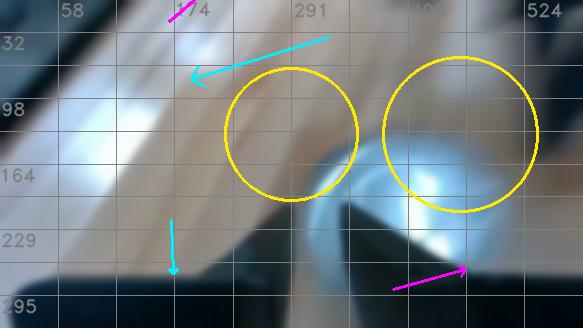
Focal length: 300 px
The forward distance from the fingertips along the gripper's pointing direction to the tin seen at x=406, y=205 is 0.045m.
